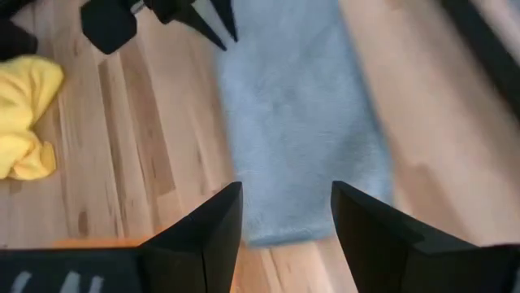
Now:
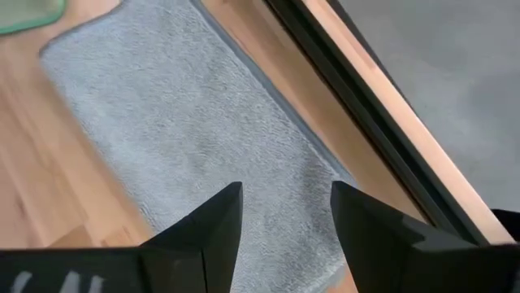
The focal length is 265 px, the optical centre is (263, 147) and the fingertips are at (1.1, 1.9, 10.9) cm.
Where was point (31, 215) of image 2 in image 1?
[205, 164]
